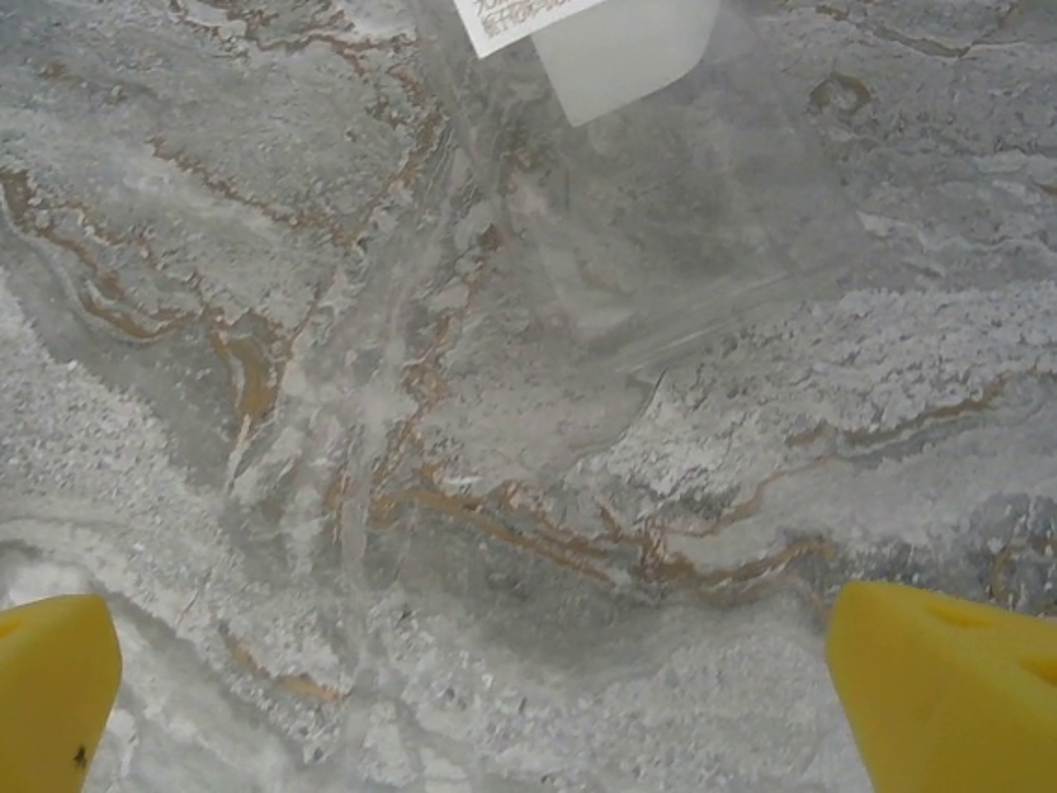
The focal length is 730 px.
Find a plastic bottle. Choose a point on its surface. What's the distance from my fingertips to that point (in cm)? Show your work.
Where the fingertips would meet: at (473, 622), depth: about 9.3 cm
Plastic bottle: at (667, 203), depth: about 19.6 cm
Forward = object depth - fingertip depth = 19.6 - 9.3 = 10.3 cm
Right of the fingertips: about 5.4 cm
Down from the fingertips: about -7.5 cm
Total distance = sqrt(forward^2 + right^2 + down^2) = sqrt(10.3^2 + 5.4^2 + (-7.5)^2) = 13.8 cm
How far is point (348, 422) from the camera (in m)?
0.200
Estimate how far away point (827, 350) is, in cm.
18.4
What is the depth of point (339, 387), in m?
0.202
